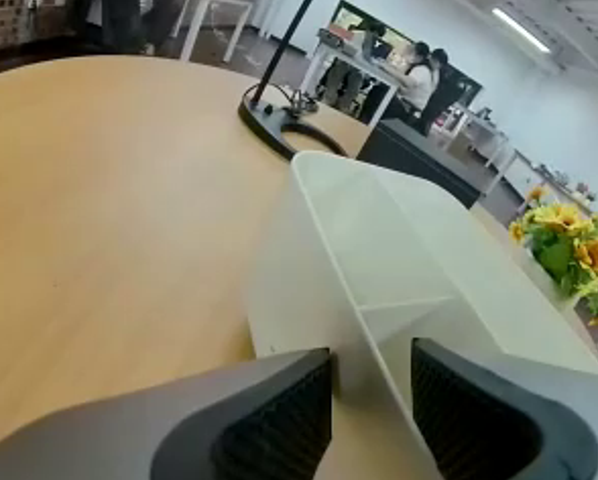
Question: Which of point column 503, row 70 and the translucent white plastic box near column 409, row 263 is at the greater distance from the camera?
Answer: Farther: point column 503, row 70

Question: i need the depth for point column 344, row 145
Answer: It's about 0.60 m away.

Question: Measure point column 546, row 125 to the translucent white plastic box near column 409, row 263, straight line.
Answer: I'd say 5.57 m.

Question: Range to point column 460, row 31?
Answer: About 4.02 m.

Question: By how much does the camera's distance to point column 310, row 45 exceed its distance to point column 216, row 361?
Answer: Something like 4.71 m.

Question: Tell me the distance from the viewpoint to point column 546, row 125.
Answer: Looks like 3.71 m.

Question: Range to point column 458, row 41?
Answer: 4.12 m from the camera.

